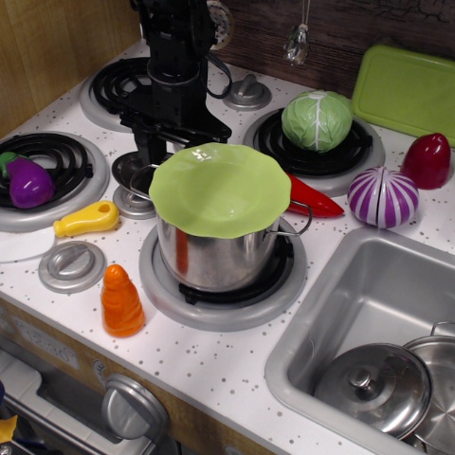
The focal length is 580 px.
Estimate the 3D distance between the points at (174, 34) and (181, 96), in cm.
4.9
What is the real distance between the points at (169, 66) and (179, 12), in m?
0.058
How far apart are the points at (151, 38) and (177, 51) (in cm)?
2.2
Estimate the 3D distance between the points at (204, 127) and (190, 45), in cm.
7.0
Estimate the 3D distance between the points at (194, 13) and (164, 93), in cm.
7.8
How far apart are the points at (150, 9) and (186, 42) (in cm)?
3.6
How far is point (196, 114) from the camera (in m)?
0.477
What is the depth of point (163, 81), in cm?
43.1
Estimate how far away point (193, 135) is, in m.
0.488
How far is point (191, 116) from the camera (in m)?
0.476
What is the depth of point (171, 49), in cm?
41.6
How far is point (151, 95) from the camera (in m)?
0.490
